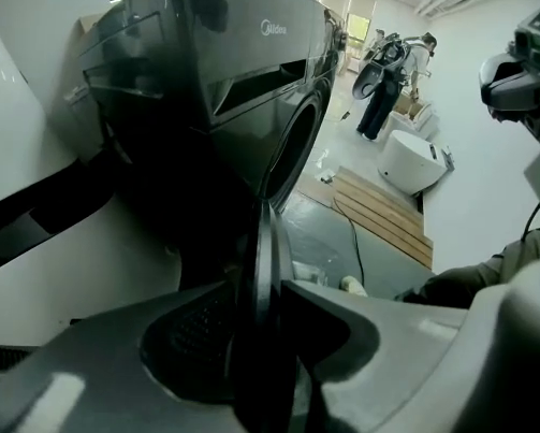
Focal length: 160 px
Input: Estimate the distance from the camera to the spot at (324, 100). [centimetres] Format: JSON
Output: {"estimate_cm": 43}
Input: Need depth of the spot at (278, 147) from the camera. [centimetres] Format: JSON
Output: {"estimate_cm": 31}
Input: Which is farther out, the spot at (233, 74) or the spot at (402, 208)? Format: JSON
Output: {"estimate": "spot at (402, 208)"}
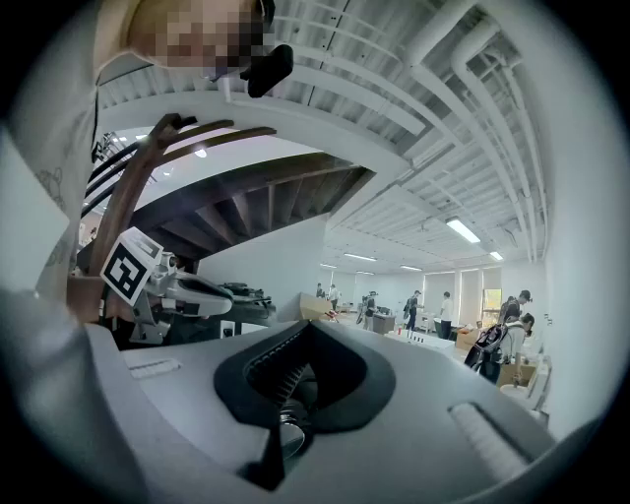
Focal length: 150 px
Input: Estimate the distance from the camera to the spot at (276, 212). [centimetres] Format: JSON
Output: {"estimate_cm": 175}
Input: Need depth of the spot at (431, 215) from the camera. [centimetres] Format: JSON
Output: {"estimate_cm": 178}
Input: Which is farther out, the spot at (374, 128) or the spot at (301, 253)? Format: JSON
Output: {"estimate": "spot at (301, 253)"}
